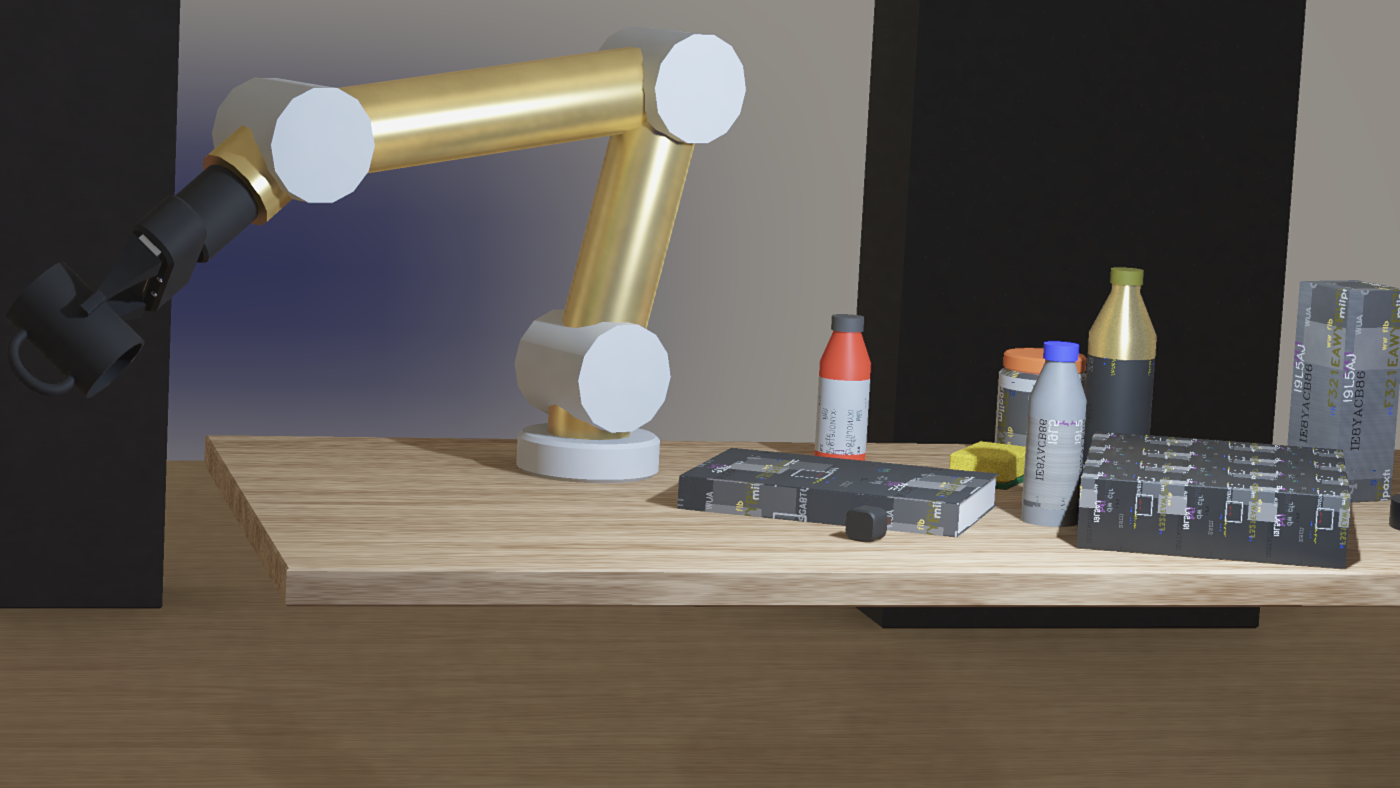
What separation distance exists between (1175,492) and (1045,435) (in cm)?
15.0

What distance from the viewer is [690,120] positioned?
317.4 centimetres

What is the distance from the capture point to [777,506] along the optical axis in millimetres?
3043

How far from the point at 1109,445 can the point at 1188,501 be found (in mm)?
194

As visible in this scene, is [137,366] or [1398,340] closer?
[1398,340]

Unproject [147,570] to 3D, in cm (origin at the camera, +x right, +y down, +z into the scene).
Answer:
(-92.3, 29.5, 598.4)

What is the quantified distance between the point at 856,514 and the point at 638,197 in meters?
0.397

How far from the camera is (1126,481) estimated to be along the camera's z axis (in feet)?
9.735

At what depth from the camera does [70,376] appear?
9.488 ft

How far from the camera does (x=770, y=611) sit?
6235mm

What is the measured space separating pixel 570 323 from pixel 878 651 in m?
2.841

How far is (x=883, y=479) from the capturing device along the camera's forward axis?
3097 mm

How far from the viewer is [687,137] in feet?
10.415

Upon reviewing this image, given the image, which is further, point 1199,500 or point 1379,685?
point 1379,685

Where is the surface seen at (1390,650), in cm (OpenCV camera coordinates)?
(119.1, 44.2, 618.0)

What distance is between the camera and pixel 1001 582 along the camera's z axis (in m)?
2.872

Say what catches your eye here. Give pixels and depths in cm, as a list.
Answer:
- box [1348,379]: 325.0 cm
